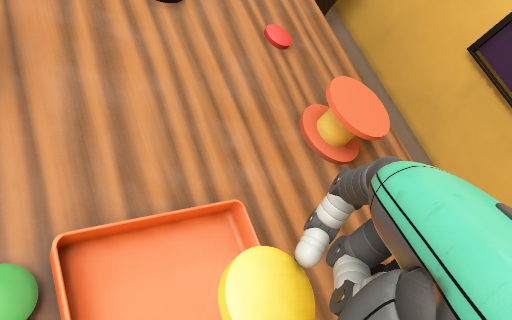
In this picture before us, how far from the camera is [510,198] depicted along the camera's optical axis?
6.338 feet

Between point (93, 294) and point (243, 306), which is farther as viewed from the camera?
point (93, 294)

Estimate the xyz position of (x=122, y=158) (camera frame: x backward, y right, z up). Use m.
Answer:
(-0.367, -0.130, 0.001)

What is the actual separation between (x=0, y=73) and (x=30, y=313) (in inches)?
8.83

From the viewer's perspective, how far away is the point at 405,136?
2.252m

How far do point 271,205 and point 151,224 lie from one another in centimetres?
14.6

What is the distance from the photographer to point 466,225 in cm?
9.0

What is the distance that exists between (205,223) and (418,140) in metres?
2.202

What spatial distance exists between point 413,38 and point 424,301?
247.7cm

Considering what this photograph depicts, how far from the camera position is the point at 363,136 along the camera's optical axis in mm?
470

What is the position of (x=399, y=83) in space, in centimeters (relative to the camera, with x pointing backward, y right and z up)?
(-236.2, 90.2, 48.1)

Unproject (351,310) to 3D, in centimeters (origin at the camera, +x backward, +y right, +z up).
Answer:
(-9.9, 2.5, -4.0)

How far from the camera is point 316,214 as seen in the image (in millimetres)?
190

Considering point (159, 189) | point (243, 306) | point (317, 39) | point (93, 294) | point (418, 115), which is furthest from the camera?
point (418, 115)

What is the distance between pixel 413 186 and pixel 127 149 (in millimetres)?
317

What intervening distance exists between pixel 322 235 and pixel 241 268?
0.145ft

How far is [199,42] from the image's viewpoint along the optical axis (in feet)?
1.690

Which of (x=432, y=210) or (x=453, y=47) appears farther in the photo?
(x=453, y=47)

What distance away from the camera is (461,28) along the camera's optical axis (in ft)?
6.687

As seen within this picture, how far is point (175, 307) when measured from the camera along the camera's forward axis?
314mm

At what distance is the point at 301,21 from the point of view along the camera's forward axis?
2.249 ft

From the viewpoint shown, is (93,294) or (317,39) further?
(317,39)

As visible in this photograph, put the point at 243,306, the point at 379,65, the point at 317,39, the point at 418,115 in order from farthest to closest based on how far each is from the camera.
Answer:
the point at 379,65 → the point at 418,115 → the point at 317,39 → the point at 243,306
